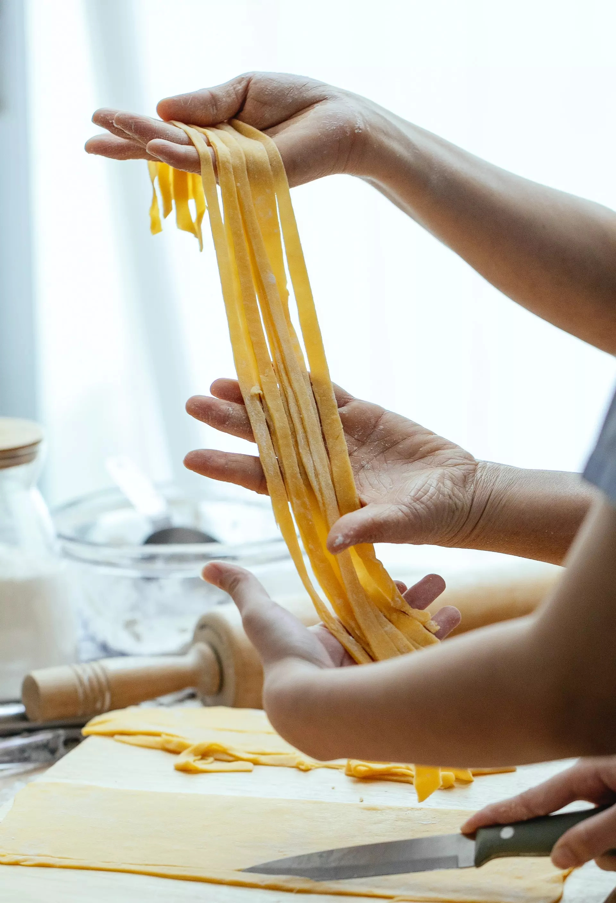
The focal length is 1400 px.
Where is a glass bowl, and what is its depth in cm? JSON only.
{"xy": [158, 573], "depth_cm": 108.7}
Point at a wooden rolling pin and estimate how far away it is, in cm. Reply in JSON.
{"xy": [235, 655], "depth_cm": 100.9}
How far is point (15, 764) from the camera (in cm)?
96.8
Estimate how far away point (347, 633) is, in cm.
86.2
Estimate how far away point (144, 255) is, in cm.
145.1
